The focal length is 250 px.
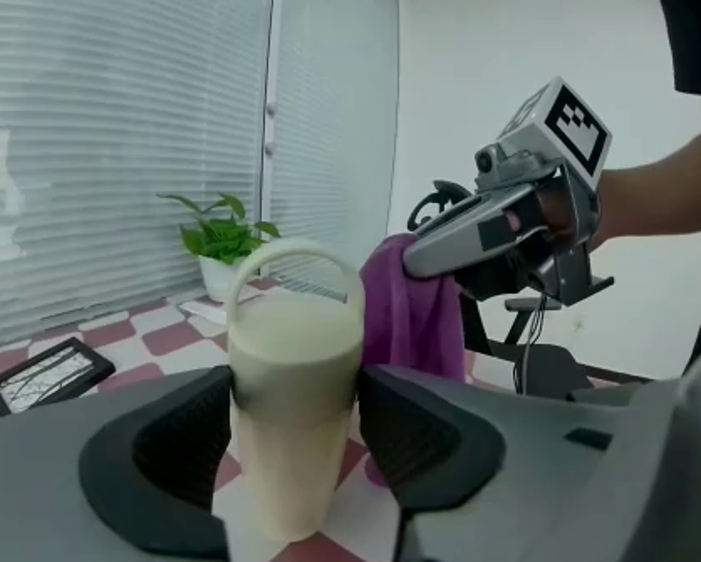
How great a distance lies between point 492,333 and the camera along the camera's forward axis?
1.558 meters

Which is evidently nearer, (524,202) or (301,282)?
(524,202)

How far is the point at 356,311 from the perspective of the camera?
0.103m

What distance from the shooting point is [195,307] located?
16.35 inches

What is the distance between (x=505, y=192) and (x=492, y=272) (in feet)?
0.219

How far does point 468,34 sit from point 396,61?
0.503 m

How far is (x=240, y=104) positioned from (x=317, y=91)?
0.338 metres

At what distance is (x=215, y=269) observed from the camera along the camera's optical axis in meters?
0.419

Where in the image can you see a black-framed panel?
[51, 371]

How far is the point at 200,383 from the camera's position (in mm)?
71

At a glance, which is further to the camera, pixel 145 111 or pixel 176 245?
pixel 176 245

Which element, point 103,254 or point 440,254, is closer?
point 440,254

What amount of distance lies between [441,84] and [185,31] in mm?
1463

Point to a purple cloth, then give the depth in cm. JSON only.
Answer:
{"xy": [415, 311], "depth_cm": 18.3}

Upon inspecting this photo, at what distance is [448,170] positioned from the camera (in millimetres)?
1377

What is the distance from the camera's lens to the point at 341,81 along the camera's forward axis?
0.789 metres

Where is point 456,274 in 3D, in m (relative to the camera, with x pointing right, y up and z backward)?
(0.083, 0.004, -0.198)

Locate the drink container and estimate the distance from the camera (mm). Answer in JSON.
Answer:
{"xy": [294, 395], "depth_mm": 84}

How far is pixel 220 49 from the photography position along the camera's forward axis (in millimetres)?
370

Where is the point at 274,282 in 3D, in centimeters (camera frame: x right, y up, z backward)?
(-18.4, -0.7, -60.0)
